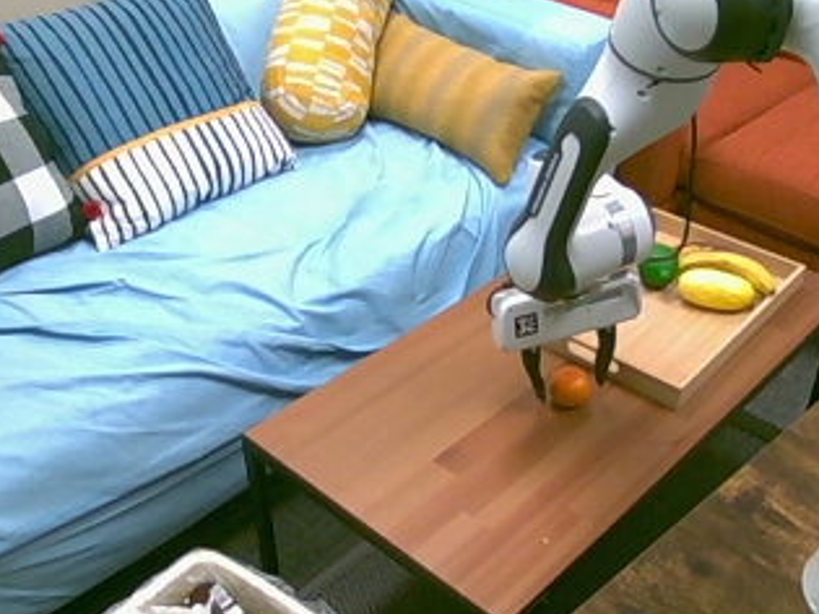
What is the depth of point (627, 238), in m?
1.146
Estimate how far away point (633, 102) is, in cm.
98.9
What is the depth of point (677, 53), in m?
0.944
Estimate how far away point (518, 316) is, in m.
1.289
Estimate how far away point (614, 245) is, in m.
1.139
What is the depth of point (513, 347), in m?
1.308
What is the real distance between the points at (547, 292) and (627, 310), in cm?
24.5
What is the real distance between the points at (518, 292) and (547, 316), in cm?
5.0
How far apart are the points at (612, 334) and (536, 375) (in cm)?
11.4
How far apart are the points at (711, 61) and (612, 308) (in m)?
0.437
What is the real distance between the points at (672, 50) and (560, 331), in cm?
46.3
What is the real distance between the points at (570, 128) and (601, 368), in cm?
44.1
